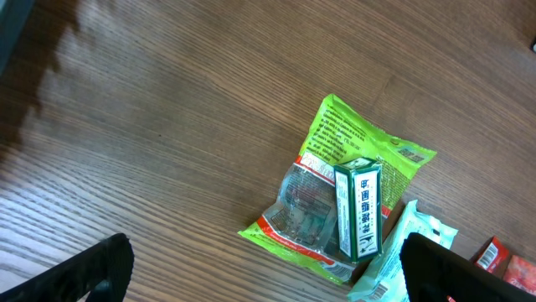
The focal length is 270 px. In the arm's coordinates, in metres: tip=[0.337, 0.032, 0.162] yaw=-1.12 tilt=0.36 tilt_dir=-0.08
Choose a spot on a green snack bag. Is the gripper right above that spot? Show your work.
Green snack bag: pixel (295, 230)
Spot straight below the gripper: (233, 160)
Error right in the picture ~ 0.054 m
Error up in the picture ~ -0.062 m
Picture right, in the arm's axes = (cos(yaw), sin(yaw)) = (cos(-1.12), sin(-1.12)) = (0.436, -0.900)
Picture up, in the arm's axes = (-sin(yaw), cos(yaw)) = (0.900, 0.436)
Move = error right * picture right + error up * picture up = 0.054 * (0.436, -0.900) + (-0.062) * (0.900, 0.436) = (-0.032, -0.076) m
Goal = tip + move = (0.337, 0.032) + (-0.032, -0.076) = (0.305, -0.044) m
Distance to move = sqrt((-0.032)**2 + (-0.076)**2) = 0.082 m
Lined up (within 0.02 m)? 0.082 >= 0.02, so no
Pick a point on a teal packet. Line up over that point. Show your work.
Teal packet: pixel (358, 174)
Spot straight below the gripper: (233, 160)
Error right in the picture ~ 0.105 m
Error up in the picture ~ -0.006 m
Picture right, in the arm's axes = (cos(yaw), sin(yaw)) = (cos(-1.12), sin(-1.12)) = (0.436, -0.900)
Picture up, in the arm's axes = (-sin(yaw), cos(yaw)) = (0.900, 0.436)
Move = error right * picture right + error up * picture up = 0.105 * (0.436, -0.900) + (-0.006) * (0.900, 0.436) = (0.040, -0.097) m
Goal = tip + move = (0.337, 0.032) + (0.040, -0.097) = (0.377, -0.065) m
Distance to move = sqrt(0.040**2 + (-0.097)**2) = 0.105 m
Lined up before the move (within 0.02 m)? 0.105 >= 0.02, so no
